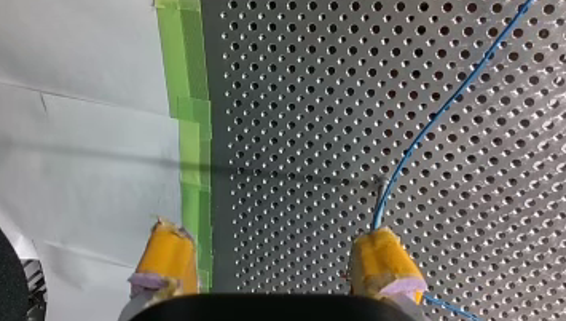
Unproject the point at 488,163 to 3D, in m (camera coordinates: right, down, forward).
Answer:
(0.199, 0.003, 0.474)

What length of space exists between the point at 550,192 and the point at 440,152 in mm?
108

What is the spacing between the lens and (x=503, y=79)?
440mm

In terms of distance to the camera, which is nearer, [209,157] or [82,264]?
[209,157]

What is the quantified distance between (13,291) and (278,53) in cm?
58.2

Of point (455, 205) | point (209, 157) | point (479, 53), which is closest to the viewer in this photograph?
point (479, 53)

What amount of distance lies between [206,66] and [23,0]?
0.23m

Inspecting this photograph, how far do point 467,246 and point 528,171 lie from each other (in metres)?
0.10

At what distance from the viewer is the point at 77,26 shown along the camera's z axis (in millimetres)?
539

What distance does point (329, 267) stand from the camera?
572 mm

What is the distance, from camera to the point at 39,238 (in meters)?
0.73

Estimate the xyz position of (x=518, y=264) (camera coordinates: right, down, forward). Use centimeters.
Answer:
(24.5, 10.8, 50.6)

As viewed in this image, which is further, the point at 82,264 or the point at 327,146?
the point at 82,264

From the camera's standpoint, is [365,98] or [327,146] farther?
[327,146]

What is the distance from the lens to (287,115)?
1.669 feet

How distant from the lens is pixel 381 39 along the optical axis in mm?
454

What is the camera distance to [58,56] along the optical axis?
0.56 metres

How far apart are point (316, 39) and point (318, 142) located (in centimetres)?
10.8

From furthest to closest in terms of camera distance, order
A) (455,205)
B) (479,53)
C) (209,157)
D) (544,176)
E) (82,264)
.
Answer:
(82,264) → (209,157) → (455,205) → (544,176) → (479,53)

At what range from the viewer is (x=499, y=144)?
0.47 m

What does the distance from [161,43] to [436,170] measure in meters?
0.32

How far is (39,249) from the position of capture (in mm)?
740

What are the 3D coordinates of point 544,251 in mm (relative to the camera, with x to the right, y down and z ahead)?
(264, 92, 493)
